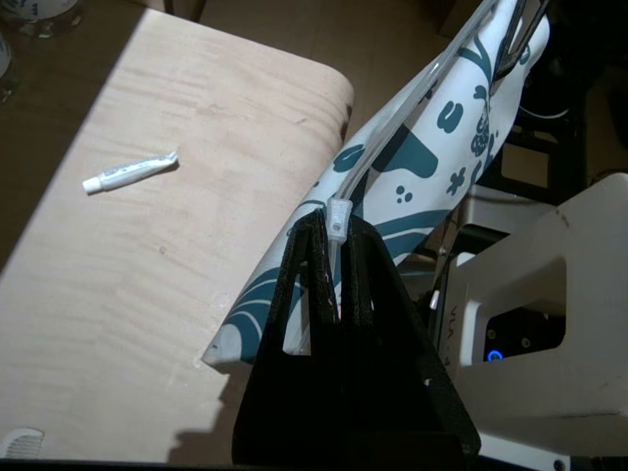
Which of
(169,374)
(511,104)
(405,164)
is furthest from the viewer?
(169,374)

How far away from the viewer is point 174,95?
0.359 meters

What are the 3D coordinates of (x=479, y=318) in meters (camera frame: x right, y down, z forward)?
(0.157, 0.079, 0.410)

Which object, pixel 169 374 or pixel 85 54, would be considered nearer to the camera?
pixel 169 374

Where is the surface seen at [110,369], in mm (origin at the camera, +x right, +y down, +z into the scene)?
(-135, 89, 276)

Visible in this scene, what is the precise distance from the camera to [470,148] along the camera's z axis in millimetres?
196

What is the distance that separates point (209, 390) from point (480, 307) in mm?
259

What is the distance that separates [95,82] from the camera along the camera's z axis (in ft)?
1.144

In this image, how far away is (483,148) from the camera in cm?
20.7

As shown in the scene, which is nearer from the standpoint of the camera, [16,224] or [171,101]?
[16,224]

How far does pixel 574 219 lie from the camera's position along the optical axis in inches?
11.07

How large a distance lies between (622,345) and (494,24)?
165 mm

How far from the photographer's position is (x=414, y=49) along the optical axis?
145.3 cm

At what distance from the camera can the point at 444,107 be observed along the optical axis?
17.9 cm

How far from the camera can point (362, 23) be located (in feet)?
4.705

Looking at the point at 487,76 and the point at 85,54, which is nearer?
the point at 487,76

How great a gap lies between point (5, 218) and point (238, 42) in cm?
24.4

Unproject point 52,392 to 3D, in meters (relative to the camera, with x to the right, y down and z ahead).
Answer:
(-0.168, 0.101, 0.264)

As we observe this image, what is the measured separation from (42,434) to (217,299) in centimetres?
13.6

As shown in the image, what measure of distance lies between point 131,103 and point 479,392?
36.7 cm

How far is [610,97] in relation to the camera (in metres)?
1.499

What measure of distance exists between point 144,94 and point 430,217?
27.4 cm

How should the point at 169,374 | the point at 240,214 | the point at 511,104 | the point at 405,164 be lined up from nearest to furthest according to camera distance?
1. the point at 405,164
2. the point at 511,104
3. the point at 169,374
4. the point at 240,214
